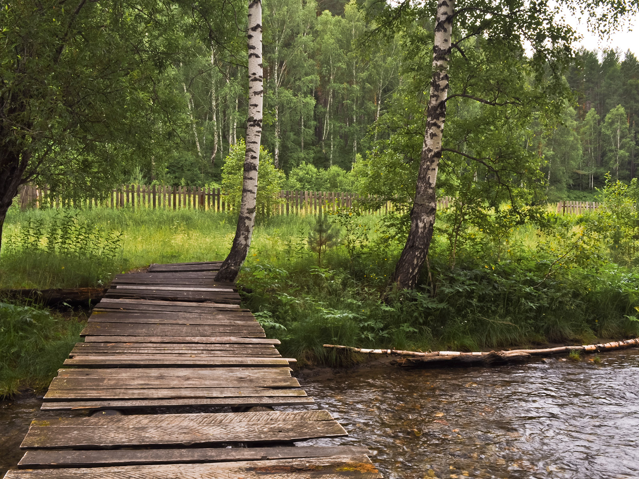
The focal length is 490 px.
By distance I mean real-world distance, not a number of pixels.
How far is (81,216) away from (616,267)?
14.4 m

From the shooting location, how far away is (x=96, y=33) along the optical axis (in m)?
6.31

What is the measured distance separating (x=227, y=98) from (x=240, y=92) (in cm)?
2200

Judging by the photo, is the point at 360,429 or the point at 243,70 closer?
the point at 360,429

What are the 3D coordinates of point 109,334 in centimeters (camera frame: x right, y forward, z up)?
(-235, 556, -106)

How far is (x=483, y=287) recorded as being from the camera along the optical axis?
8.89 m

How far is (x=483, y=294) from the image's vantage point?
903 centimetres

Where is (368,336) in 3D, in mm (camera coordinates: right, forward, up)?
(799, 7918, -1583)

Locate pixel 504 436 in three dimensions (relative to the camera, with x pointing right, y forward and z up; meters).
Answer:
(1.90, 4.90, -2.01)

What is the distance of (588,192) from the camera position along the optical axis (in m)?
53.6

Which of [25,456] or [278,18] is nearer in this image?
[25,456]

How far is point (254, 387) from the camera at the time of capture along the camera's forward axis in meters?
4.18

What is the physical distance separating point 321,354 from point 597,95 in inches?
2728

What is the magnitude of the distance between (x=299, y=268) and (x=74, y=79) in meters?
5.15

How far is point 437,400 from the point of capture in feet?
19.6

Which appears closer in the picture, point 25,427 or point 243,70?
point 25,427

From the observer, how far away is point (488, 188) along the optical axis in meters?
9.20

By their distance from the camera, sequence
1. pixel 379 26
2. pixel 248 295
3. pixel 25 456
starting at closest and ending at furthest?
pixel 25 456
pixel 248 295
pixel 379 26

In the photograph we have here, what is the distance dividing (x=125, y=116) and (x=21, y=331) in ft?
10.9

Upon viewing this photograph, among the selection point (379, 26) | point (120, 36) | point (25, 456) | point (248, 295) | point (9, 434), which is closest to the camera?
point (25, 456)

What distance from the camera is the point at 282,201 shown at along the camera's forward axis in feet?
56.4

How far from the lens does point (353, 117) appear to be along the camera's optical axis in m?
40.2

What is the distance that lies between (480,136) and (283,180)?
9769 millimetres
